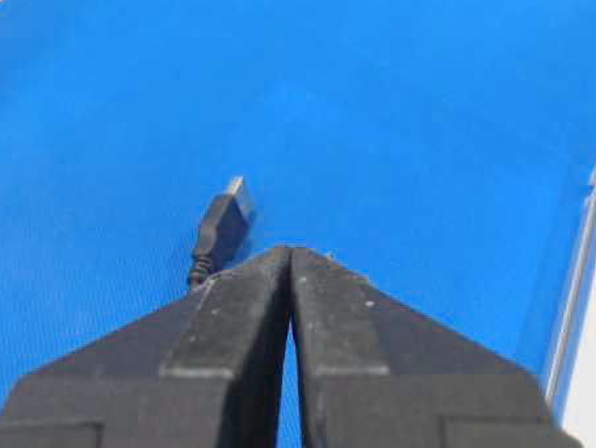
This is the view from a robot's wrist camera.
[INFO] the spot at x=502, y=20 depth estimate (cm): 40
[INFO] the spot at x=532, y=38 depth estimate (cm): 40
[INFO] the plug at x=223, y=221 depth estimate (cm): 27
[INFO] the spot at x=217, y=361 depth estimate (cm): 9
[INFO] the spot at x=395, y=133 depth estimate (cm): 34
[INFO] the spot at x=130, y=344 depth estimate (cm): 9
